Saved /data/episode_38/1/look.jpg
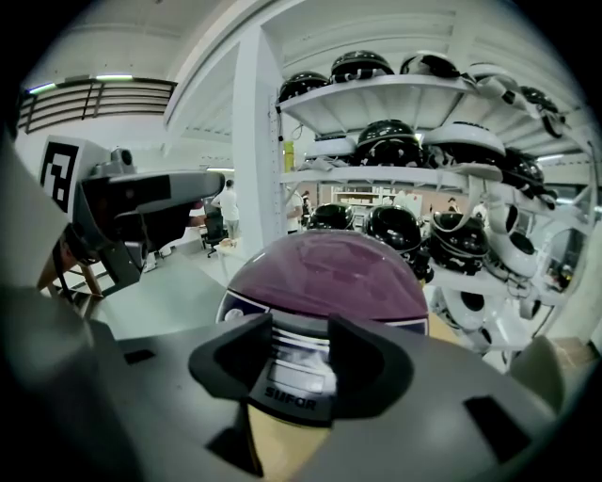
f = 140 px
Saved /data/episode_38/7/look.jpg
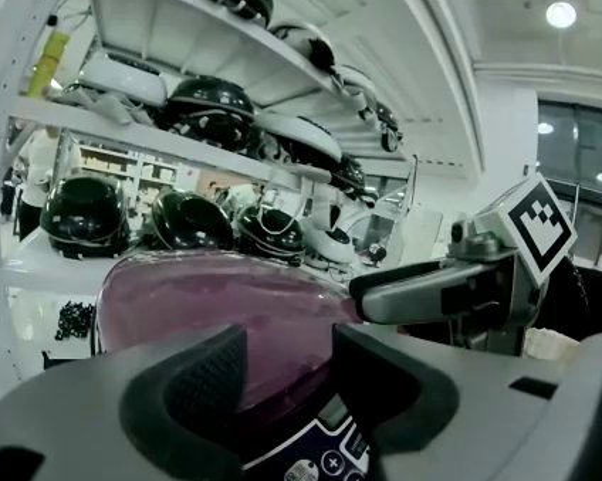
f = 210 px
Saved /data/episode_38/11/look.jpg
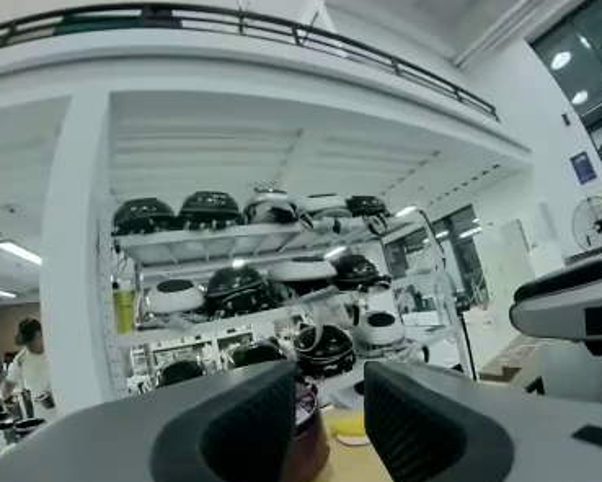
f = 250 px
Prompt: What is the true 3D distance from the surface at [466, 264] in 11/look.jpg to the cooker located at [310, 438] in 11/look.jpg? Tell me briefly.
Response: Looks like 5.559 m.

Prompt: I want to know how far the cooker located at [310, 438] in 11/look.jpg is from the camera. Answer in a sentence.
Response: It's 0.459 m away.

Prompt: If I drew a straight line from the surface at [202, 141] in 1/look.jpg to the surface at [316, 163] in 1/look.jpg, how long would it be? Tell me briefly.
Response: Roughly 3.182 m in a straight line.

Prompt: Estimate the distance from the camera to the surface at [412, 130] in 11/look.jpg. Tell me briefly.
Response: Roughly 1.870 m.

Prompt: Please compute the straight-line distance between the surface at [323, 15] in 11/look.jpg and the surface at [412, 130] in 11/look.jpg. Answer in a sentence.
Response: The distance is about 2.227 m.

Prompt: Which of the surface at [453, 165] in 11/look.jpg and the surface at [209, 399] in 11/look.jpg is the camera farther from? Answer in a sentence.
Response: The surface at [453, 165] in 11/look.jpg is deeper.

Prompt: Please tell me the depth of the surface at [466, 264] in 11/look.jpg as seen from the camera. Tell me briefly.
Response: About 4.710 m from the camera.

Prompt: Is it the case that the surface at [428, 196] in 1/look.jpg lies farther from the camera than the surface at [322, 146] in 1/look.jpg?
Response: Yes.

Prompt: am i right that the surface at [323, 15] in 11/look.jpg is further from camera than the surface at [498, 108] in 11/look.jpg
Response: No.

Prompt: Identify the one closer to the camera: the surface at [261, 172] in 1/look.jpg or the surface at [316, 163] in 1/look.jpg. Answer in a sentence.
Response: The surface at [316, 163] in 1/look.jpg is closest.

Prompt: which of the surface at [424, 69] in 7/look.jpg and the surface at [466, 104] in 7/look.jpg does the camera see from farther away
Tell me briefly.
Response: Looks like the surface at [466, 104] in 7/look.jpg.

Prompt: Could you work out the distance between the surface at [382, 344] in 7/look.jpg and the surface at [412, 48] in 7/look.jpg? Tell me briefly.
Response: Best guess: 1.880 m.

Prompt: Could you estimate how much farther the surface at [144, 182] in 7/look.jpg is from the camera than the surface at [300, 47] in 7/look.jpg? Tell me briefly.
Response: 3.349 m more distance.

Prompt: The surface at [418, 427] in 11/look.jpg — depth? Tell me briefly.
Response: Estimated at 0.067 m.

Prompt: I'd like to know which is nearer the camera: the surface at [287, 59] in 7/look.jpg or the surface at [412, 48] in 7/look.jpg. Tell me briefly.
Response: The surface at [287, 59] in 7/look.jpg.

